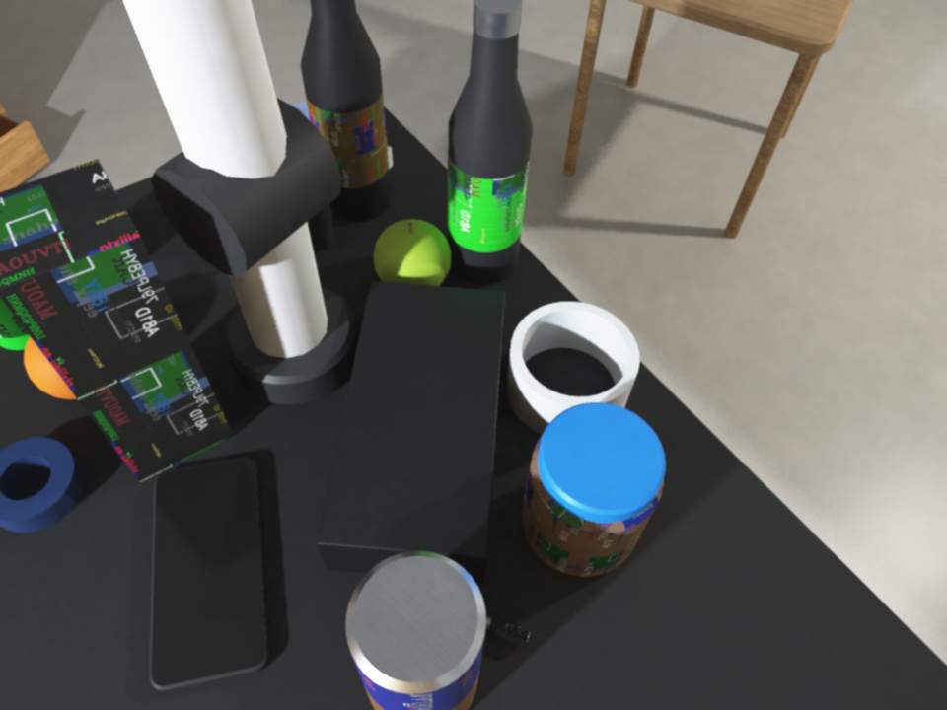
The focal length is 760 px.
The depth of the box near x=106, y=318 is 15.8 in.
The z-distance from the camera to the surface at x=237, y=117 is 15.0 in.
From the viewpoint of this photo, the surface at x=648, y=200 is 65.6 in away.
The surface at x=509, y=155 has a depth from the camera of 20.6 in.
Between the box near x=106, y=318 and the surface at x=237, y=117, the distance is 5.0 in.
Measured from the camera, the farther of the surface at x=870, y=344 and the surface at x=594, y=610 is the surface at x=870, y=344.
The camera is separated from the surface at x=435, y=34 by 79.2 in.
